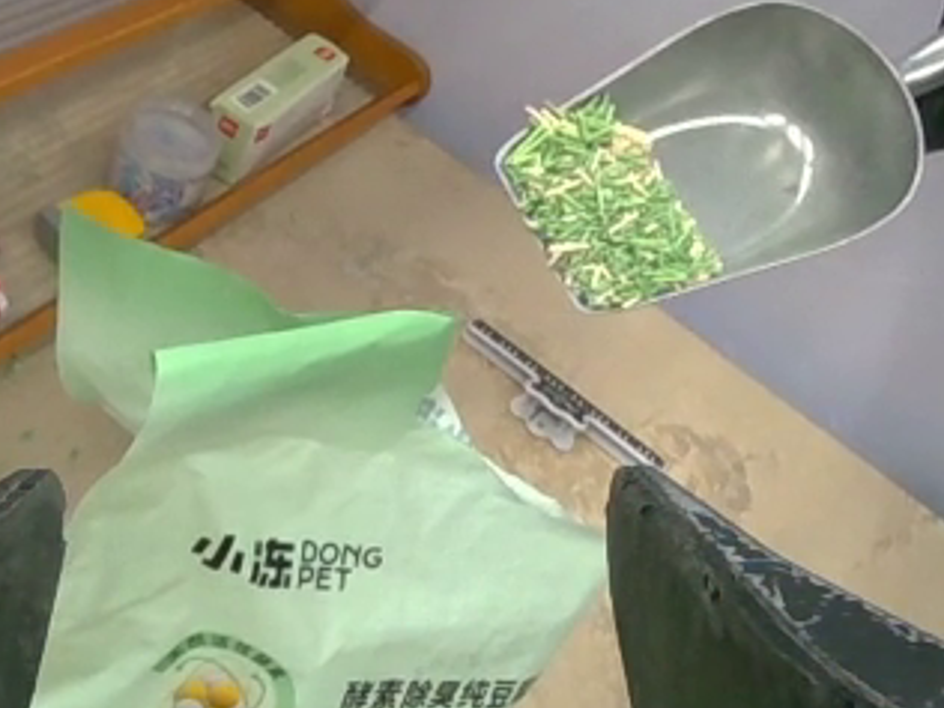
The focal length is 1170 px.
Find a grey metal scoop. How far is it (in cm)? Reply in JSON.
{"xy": [778, 115], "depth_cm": 37.4}
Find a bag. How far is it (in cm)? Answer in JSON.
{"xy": [312, 598], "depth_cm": 33.4}
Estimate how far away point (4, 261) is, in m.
0.651
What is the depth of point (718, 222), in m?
0.360
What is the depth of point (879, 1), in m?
0.685
